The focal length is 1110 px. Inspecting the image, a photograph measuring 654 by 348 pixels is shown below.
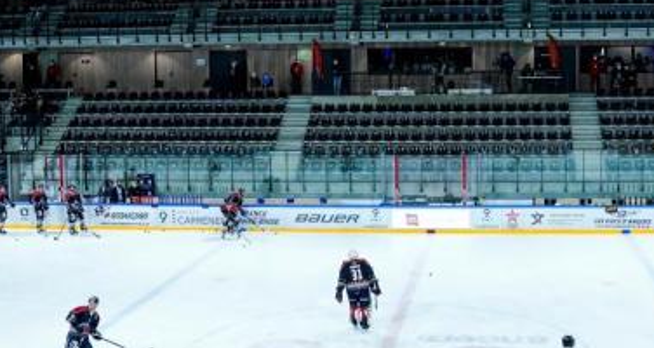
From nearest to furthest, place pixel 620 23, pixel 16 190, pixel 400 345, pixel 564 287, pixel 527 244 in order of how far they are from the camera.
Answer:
pixel 400 345 < pixel 564 287 < pixel 527 244 < pixel 16 190 < pixel 620 23

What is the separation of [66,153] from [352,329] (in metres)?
16.8

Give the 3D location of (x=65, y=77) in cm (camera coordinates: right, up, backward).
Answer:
(-1015, 375, -4397)

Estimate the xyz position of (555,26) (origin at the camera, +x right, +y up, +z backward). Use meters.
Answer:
(7.71, 4.96, -36.96)

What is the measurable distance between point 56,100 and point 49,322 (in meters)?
23.6

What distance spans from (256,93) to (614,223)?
15307 millimetres

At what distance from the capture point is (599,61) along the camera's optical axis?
38.5 meters

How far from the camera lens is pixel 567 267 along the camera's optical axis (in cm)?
2147

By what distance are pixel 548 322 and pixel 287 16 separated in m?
24.5

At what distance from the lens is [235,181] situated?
29.5 m

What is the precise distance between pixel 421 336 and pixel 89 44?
2656 centimetres

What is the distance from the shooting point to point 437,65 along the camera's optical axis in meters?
40.5

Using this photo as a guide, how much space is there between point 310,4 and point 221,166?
12096mm

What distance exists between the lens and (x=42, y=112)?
124 ft

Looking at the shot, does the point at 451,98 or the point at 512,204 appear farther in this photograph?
the point at 451,98

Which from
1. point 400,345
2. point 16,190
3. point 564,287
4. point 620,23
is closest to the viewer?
point 400,345

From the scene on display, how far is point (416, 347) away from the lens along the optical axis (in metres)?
14.9

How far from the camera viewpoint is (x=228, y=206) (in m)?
26.2

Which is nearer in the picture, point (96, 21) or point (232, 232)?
point (232, 232)

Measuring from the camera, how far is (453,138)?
32799 mm

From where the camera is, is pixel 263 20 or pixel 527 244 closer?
pixel 527 244

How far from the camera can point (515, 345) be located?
48.7 ft

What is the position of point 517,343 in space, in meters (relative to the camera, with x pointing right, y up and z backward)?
(2.60, -2.32, -14.92)
